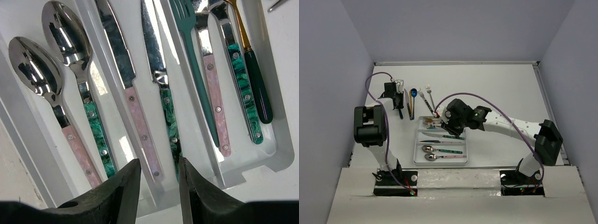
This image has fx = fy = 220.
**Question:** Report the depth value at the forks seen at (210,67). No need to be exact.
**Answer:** 230 millimeters

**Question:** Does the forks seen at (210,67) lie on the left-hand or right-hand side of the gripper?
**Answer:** right

